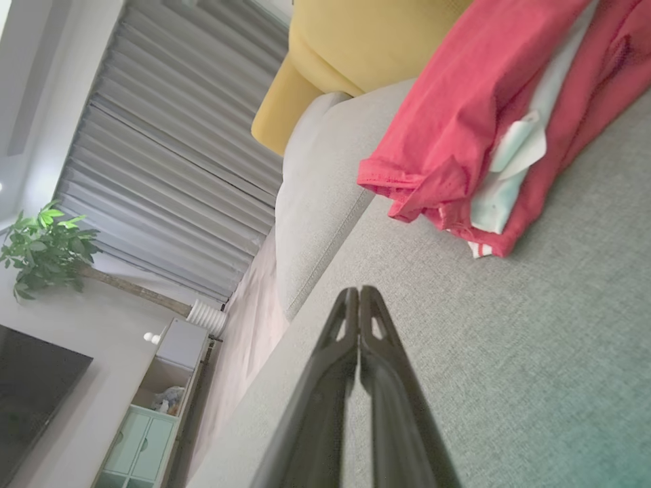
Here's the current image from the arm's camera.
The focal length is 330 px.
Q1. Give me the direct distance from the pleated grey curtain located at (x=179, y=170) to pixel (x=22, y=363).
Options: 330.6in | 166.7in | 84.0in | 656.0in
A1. 84.0in

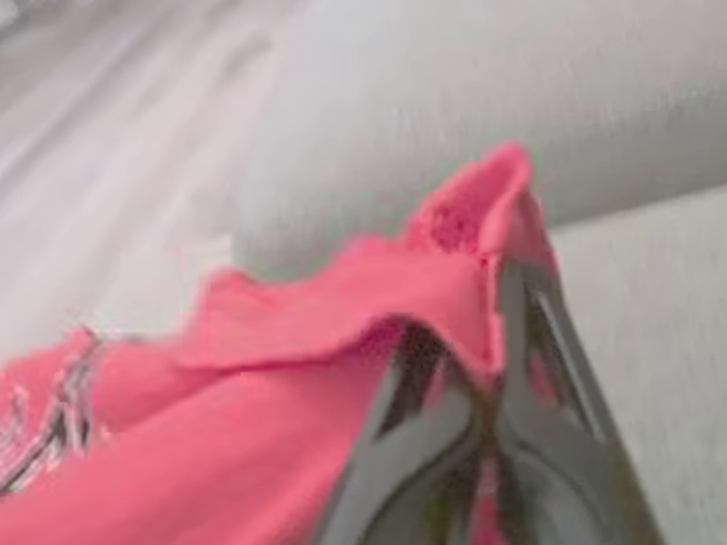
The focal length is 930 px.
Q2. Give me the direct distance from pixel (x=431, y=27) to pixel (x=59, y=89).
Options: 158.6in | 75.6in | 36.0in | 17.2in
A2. 75.6in

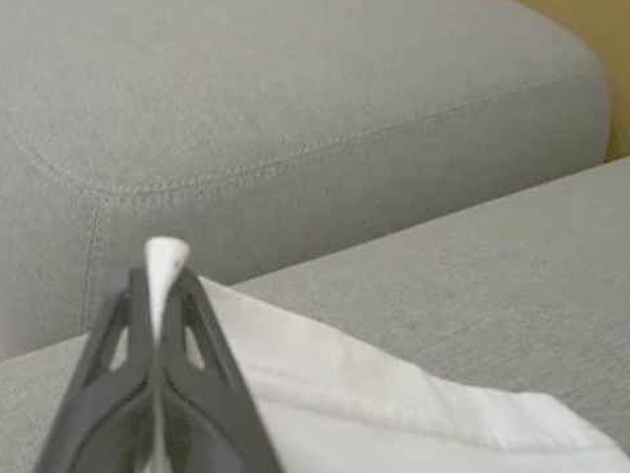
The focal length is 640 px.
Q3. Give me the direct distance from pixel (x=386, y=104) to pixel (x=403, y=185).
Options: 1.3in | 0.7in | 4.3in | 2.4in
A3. 2.4in

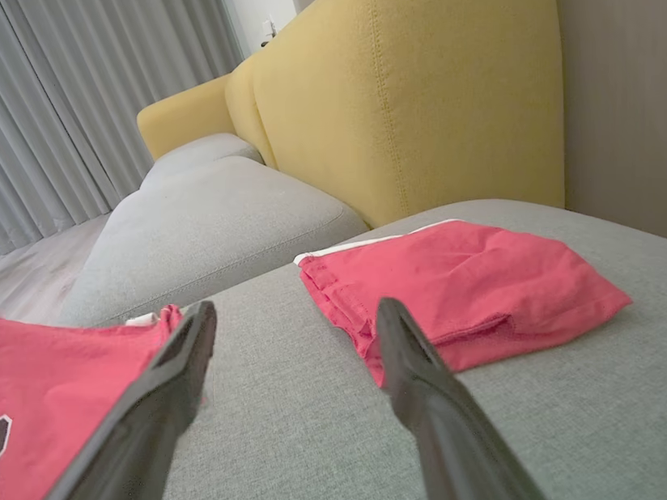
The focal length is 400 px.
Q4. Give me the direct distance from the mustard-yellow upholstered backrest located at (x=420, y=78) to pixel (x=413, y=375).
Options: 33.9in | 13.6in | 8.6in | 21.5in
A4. 21.5in

